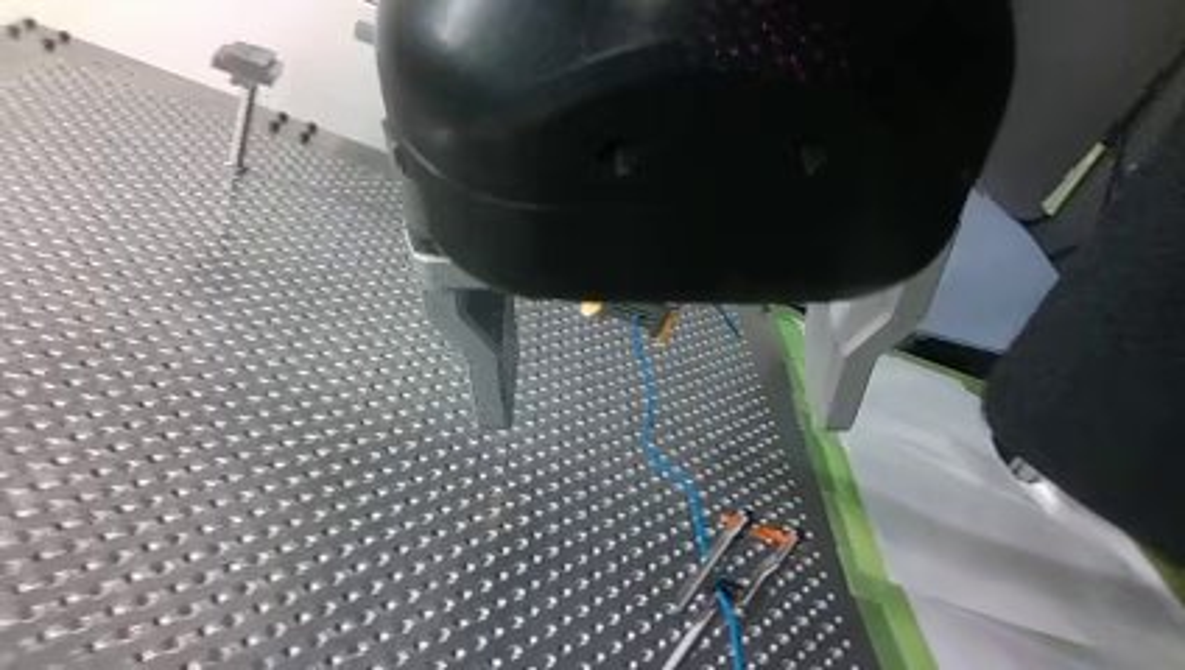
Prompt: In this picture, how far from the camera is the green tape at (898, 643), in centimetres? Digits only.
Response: 59.1

